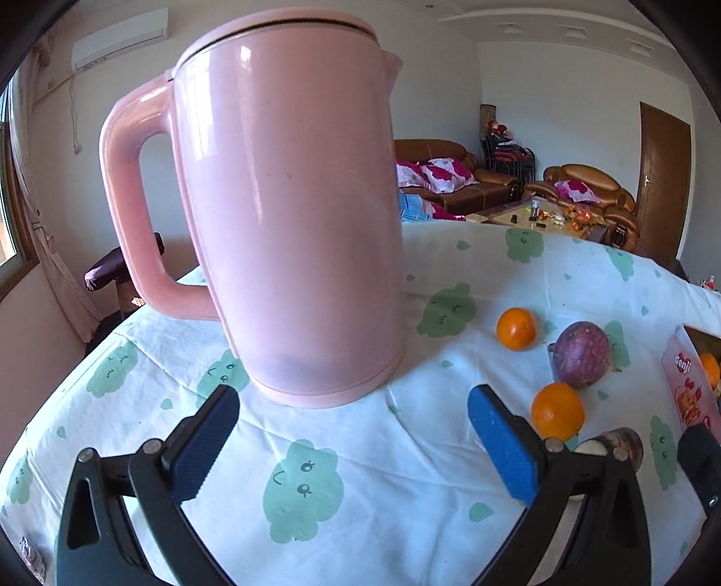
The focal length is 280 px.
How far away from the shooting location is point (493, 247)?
24.6cm

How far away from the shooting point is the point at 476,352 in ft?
0.661

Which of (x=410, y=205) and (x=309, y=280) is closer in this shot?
(x=309, y=280)

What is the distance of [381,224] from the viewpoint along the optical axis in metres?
0.150

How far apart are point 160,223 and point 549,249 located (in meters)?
2.301

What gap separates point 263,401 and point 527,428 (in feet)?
0.556

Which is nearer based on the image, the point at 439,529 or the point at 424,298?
the point at 439,529

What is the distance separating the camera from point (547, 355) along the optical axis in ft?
0.622

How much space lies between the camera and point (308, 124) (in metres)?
0.101

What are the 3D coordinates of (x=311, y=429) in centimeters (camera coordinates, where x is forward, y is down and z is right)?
(16.5, 7.8, -2.7)

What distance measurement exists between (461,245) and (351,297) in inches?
6.28

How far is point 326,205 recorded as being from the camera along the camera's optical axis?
0.125m

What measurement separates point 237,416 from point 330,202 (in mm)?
105

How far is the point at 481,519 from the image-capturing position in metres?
0.102

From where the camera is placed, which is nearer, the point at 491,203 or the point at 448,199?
the point at 448,199

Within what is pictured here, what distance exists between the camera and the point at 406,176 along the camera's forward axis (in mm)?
2047

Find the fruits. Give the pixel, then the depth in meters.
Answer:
(580, 354), 0.140 meters

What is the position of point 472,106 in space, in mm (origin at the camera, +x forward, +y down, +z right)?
(2999, -3013, 1785)

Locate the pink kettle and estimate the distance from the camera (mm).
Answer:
[289, 217], 122 mm
